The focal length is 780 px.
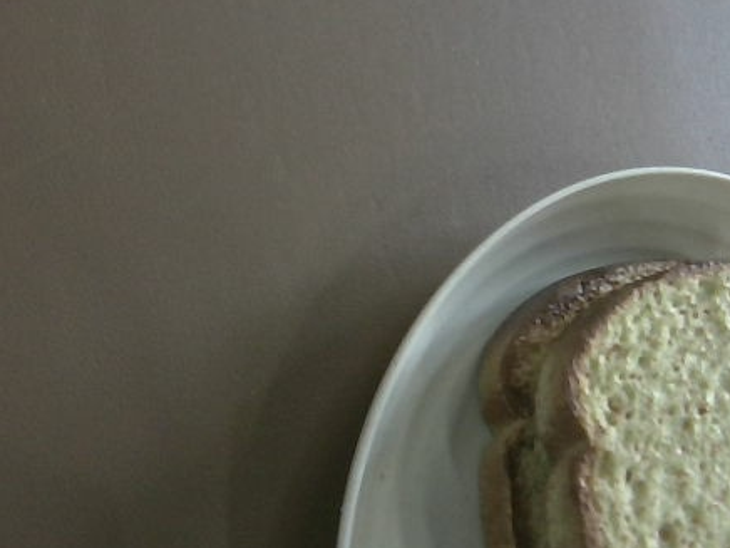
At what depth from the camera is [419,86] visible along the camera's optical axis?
8.30 inches

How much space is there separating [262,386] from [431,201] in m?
0.07

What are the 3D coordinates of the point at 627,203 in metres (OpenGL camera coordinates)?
(0.071, 0.019, -0.205)

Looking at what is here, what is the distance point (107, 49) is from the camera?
185 millimetres

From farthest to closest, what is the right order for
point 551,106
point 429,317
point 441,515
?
point 551,106, point 441,515, point 429,317

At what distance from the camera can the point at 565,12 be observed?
0.755 ft

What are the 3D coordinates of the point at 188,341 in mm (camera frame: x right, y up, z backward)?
(-40, -15, -184)

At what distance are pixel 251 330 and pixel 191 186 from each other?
37 millimetres

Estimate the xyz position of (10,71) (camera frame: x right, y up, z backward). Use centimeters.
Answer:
(-7.8, 4.5, -17.8)

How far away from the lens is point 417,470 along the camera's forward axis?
0.640 ft

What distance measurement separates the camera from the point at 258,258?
0.628 ft

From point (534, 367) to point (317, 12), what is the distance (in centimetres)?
10.7

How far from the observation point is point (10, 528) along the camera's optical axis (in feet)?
0.55

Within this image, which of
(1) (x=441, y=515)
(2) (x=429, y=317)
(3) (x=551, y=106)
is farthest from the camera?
(3) (x=551, y=106)

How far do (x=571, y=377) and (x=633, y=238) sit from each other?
67 millimetres

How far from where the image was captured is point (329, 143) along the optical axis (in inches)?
7.89

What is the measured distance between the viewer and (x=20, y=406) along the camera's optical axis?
17.2cm

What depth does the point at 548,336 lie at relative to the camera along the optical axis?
190 millimetres

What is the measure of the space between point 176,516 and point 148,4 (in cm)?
12.0

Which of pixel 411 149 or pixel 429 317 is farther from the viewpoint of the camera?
pixel 411 149

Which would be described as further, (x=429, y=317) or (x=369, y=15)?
(x=369, y=15)

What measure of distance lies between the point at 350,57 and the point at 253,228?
0.175 feet
